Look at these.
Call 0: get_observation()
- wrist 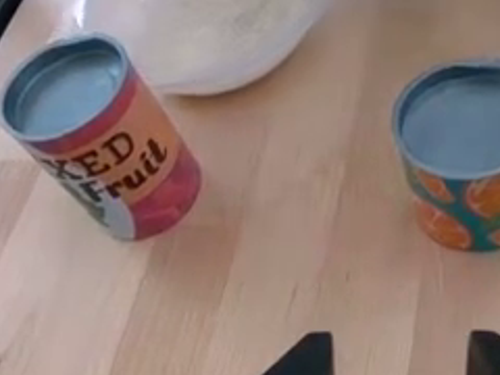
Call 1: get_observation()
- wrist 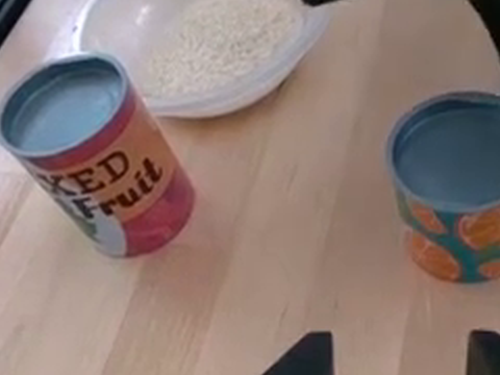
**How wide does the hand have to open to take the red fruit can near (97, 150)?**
Approximately 2.4 in

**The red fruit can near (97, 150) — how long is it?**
Approximately 4.0 in

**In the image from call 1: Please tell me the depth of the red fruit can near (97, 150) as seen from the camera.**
Approximately 11.7 in

